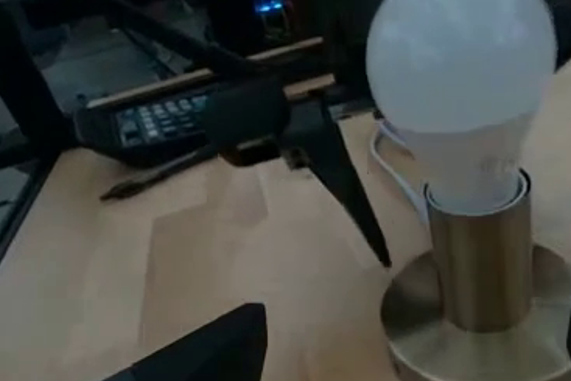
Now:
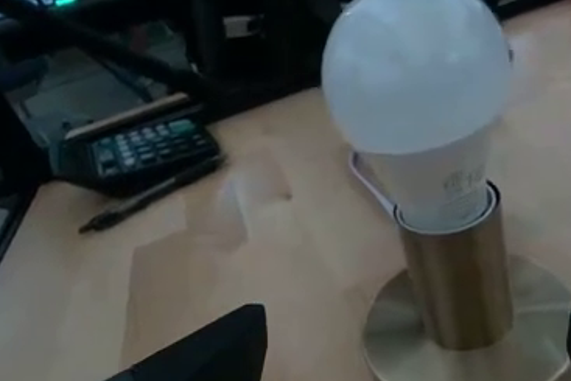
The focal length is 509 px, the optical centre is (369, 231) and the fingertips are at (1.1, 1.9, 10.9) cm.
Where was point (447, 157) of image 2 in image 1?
[485, 139]
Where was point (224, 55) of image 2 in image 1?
[250, 33]
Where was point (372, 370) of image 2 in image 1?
[389, 347]
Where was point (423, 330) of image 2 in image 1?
[443, 311]
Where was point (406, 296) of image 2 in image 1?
[429, 276]
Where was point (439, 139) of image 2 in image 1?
[479, 121]
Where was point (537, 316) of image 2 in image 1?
[555, 306]
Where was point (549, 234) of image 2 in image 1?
out of view
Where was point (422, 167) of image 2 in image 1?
[459, 147]
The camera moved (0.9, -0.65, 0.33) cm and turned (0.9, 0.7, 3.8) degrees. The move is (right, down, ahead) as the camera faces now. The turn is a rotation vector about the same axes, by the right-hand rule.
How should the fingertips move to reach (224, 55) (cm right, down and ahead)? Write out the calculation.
Match in image 1: (250, 33)
Lens distortion: small
Without the rotation = (250, 33) rotated by (-0.9, -0.7, -3.8) degrees = (232, 50)
Shift in x = 232 - 224 = 8 px, too small to triangulate
Depth ≈ 25.9 cm
Right of the camera = (x - centre x) * depth / focal length = (224 - 369) * 25.9 / 509 = -7.4 cm
Down from the camera = (y - centre y) * depth / focal length = (55 - 231) * 25.9 / 509 = -9.0 cm
Offset = (right, down, depth) - fingertips = (-7.4, -9.0, 25.9) - (1.1, 1.9, 10.9) = (-8.5, -10.9, 15.0) cm
Between the fingers? no
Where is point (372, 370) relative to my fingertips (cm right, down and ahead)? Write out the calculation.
Match in image 1: (389, 347)
Lens distortion: small
Without the rotation = (389, 347) rotated by (-0.9, -0.7, -3.8) degrees = (391, 354)
Shift in x = 391 - 372 = 19 px
Pixels from centre = 391 - 369 = 22 px
Depth = (focal length * move right - pixels from centre * move ahead) / shift = (509 * 0.9 - 22 * 0.33) / 19 = (458.1 - 7.26) / 19 = 450.84 / 19 = 23.7 cm
Right of the camera = (x - centre x) * depth / focal length = (372 - 369) * 23.7 / 509 = 0.1 cm
Down from the camera = (y - centre y) * depth / focal length = (370 - 231) * 23.7 / 509 = 6.5 cm
Offset = (right, down, depth) - fingertips = (0.1, 6.5, 23.7) - (1.1, 1.9, 10.9) = (-1.0, 4.6, 12.8) cm
Between the fingers? no
